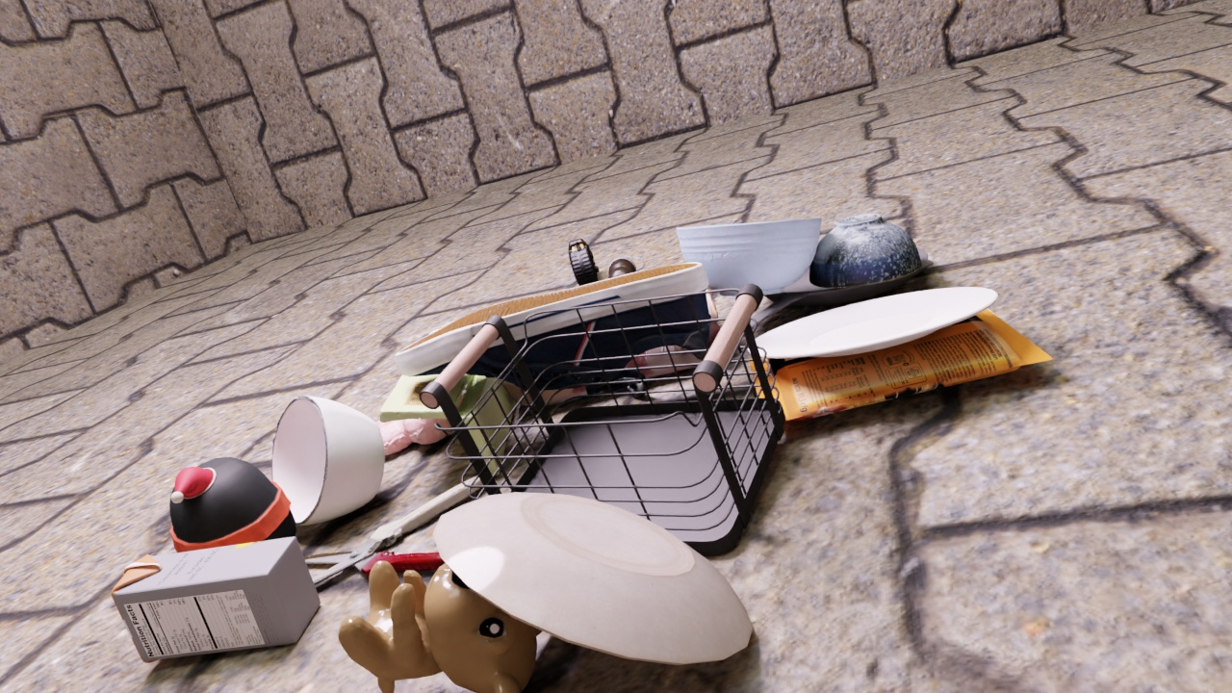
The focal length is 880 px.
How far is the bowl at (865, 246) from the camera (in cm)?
92.2
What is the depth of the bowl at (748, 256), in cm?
92.0
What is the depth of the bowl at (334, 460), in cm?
80.6
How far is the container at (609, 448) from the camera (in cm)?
66.1
